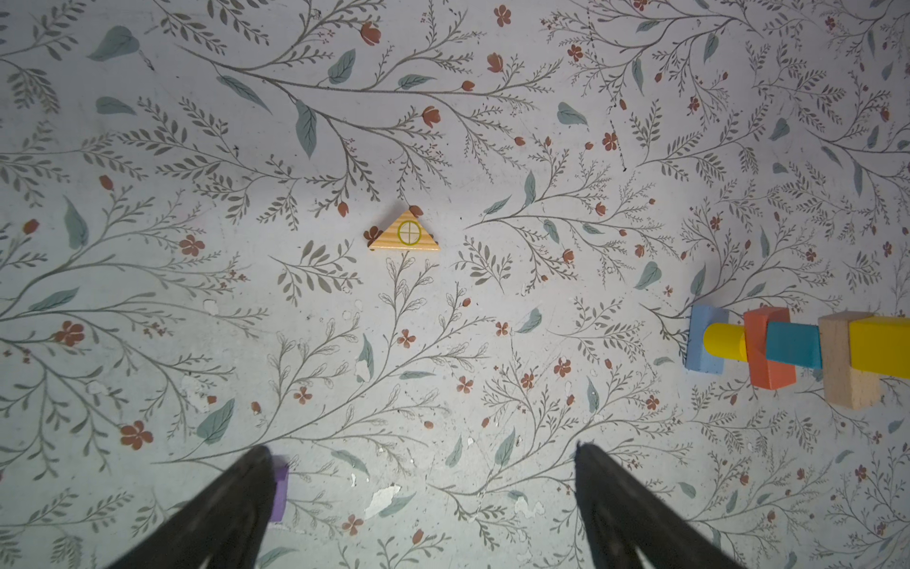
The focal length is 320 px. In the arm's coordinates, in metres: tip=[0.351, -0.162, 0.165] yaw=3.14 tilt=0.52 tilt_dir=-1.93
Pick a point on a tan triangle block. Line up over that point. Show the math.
Tan triangle block: pixel (404, 234)
Spot straight below the gripper: (385, 353)
Offset right in the image: about 0.013 m
Offset up in the image: about 0.087 m
Image right, in the arm's axes = (cos(yaw), sin(yaw)) = (cos(3.14), sin(3.14)) = (-1.000, 0.002)
Image up, in the arm's axes = (-sin(yaw), cos(yaw)) = (-0.002, -1.000)
Move = offset right * image right + offset up * image up = 0.013 * (-1.000, 0.002) + 0.087 * (-0.002, -1.000) = (-0.013, -0.087) m
Goal = tip + move = (0.351, -0.162) + (-0.013, -0.087) = (0.338, -0.249) m
Length of the move = sqrt((-0.013)^2 + (-0.087)^2) = 0.088 m
Lined up before moving (within 0.02 m)? 0.088 >= 0.02, so no
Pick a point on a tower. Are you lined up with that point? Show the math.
Tower: pixel (788, 345)
Spot straight below the gripper: (385, 353)
Offset right in the image: about 0.305 m
Offset up in the image: about 0.006 m
Image right, in the arm's axes = (cos(yaw), sin(yaw)) = (cos(3.14), sin(3.14)) = (-1.000, 0.002)
Image up, in the arm's axes = (-sin(yaw), cos(yaw)) = (-0.002, -1.000)
Move = offset right * image right + offset up * image up = 0.305 * (-1.000, 0.002) + 0.006 * (-0.002, -1.000) = (-0.305, -0.005) m
Goal = tip + move = (0.351, -0.162) + (-0.305, -0.005) = (0.046, -0.167) m
Length of the move = sqrt((-0.305)^2 + (-0.005)^2) = 0.305 m
Lined up (within 0.02 m)? 0.305 >= 0.02, so no
